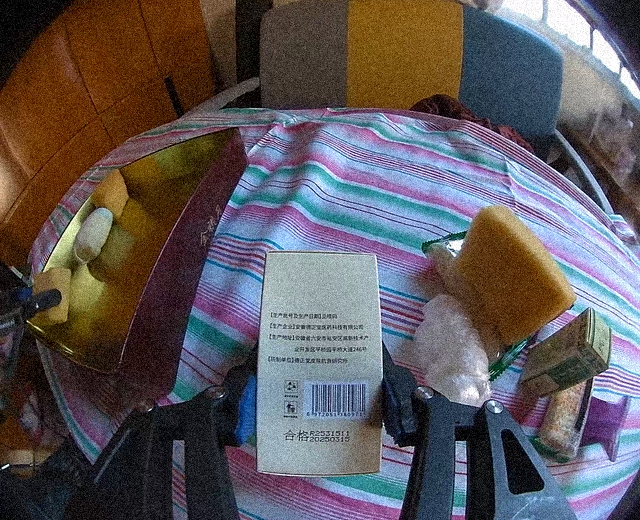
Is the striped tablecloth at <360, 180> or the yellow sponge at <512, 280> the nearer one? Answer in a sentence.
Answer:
It's the yellow sponge.
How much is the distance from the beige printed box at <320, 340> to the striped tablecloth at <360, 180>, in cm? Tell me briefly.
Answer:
Best guess: 20 centimeters.
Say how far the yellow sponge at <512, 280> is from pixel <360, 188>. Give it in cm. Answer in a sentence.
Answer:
That's roughly 17 centimeters.
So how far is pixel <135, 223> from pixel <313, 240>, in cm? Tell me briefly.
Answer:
Looks like 25 centimeters.
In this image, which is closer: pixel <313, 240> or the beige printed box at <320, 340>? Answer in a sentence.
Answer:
It looks like the beige printed box at <320, 340> is nearer.
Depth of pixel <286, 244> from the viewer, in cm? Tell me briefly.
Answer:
19 centimeters from the camera.
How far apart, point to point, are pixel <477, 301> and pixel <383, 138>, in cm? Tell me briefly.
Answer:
About 26 centimeters apart.
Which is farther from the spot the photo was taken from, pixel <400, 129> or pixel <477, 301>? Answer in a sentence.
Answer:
It would be pixel <400, 129>.
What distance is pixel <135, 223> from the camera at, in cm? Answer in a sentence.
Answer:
It's about 25 centimeters away.
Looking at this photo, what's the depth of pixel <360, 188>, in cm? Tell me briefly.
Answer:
About 23 centimeters.
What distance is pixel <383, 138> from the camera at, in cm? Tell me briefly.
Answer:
Approximately 28 centimeters.
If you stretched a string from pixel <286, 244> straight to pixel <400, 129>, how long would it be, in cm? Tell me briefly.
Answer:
Close to 26 centimeters.
